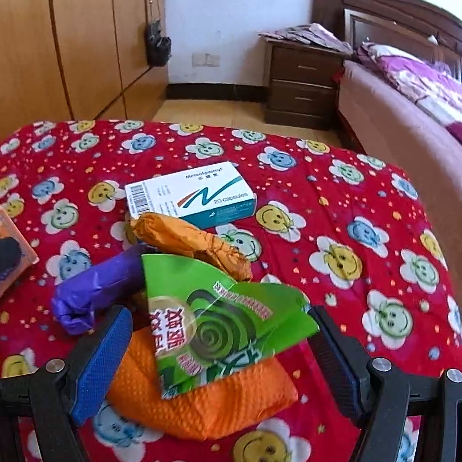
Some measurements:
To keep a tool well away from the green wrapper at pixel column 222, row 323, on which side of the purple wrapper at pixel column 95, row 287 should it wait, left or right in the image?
Left
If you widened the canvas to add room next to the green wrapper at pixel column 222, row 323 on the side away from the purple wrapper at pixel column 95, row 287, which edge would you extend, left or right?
Right
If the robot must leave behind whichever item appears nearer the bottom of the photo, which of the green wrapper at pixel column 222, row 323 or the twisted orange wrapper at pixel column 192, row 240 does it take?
The twisted orange wrapper
